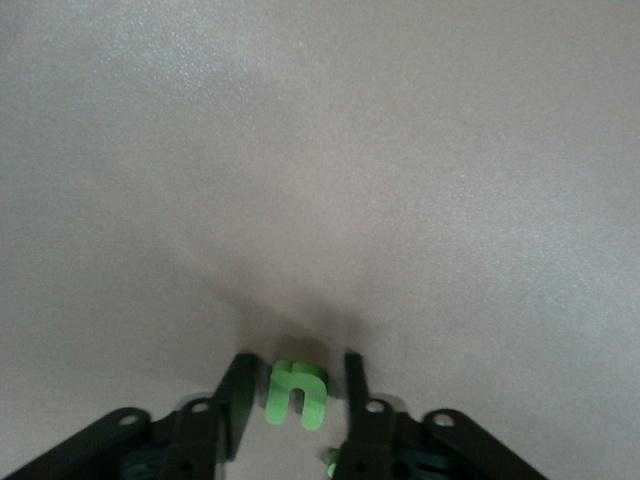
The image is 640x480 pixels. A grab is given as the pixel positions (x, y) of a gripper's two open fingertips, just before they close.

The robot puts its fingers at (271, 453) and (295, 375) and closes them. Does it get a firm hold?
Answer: No

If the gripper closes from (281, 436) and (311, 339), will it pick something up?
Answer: Yes

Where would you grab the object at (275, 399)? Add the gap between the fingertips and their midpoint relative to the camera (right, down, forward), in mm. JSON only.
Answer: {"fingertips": [[242, 377], [351, 400]], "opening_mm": 44, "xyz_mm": [-10, 58, 155]}

